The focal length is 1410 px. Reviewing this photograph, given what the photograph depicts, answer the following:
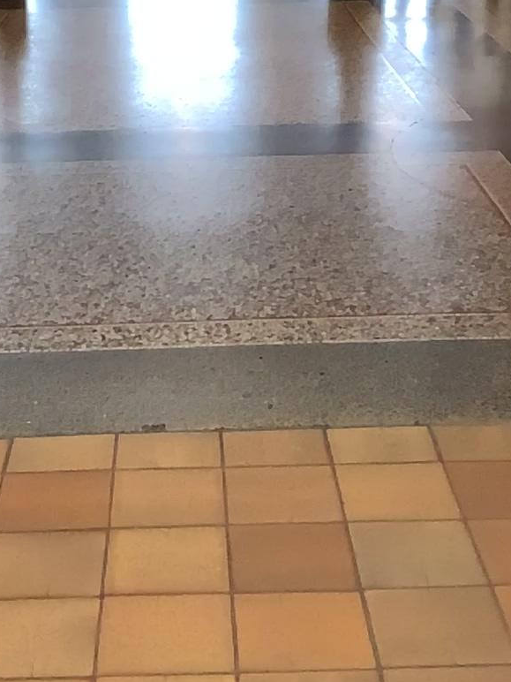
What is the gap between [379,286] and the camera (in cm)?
438

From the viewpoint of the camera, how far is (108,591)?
2.84 metres

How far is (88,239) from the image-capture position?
4.76 m

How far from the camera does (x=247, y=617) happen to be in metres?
2.75

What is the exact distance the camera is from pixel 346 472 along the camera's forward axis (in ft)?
10.8

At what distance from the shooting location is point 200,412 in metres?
3.57

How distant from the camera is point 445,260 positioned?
181 inches
